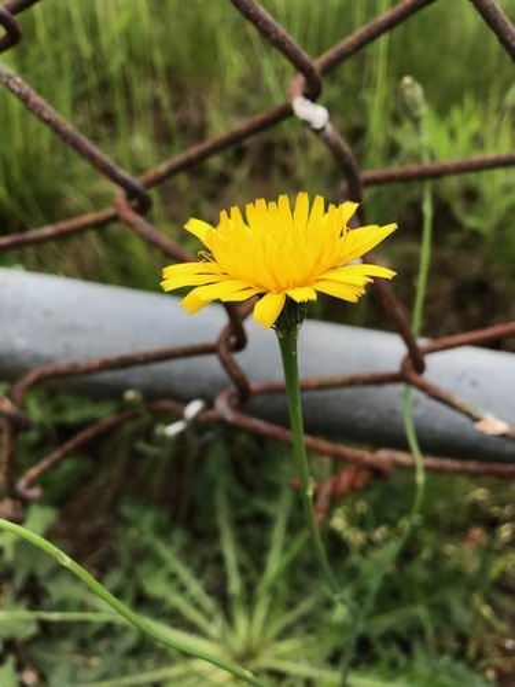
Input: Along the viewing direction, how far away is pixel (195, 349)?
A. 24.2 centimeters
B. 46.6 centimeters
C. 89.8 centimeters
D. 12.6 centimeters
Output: A
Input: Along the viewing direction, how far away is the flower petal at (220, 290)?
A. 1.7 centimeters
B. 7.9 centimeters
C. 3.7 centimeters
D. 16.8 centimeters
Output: D
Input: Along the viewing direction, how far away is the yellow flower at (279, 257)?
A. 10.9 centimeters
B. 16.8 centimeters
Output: B
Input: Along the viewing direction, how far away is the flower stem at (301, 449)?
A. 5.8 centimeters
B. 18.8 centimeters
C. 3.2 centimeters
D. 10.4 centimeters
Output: B
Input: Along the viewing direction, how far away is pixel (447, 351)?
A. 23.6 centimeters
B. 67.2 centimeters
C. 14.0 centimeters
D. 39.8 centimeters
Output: A
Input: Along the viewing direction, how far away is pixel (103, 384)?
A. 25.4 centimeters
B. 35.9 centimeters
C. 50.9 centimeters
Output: A
